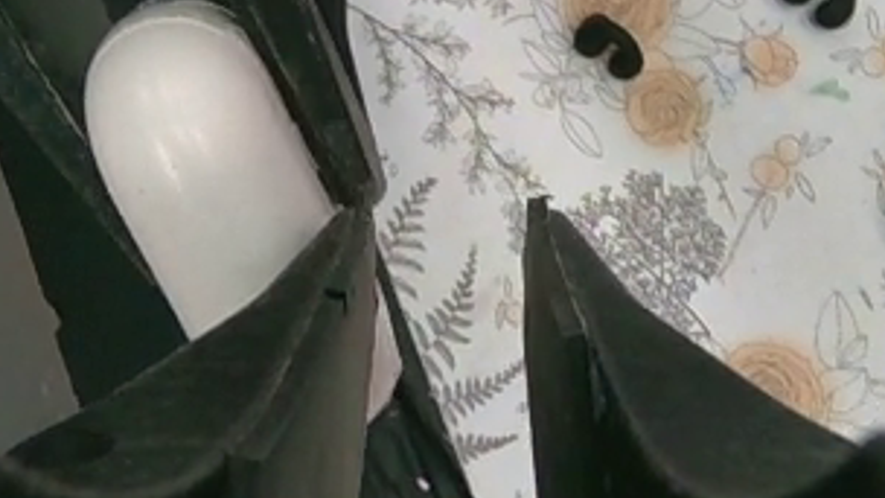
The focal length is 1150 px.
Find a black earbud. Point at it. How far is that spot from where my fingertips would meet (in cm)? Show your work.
Where the fingertips would meet: pixel (447, 236), depth ≈ 14.9 cm
Black earbud: pixel (604, 33), depth ≈ 39.6 cm
Ahead = object depth − fingertip depth = 39.6 − 14.9 = 24.7 cm
Right of the fingertips ≈ 5.2 cm
Down from the fingertips ≈ -3.8 cm
Distance = √(ahead² + right² + down²) = √(24.7² + 5.2² + (-3.8)²) = 25.5 cm
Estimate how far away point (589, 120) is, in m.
0.409
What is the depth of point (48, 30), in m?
0.153
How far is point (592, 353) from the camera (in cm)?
9.5
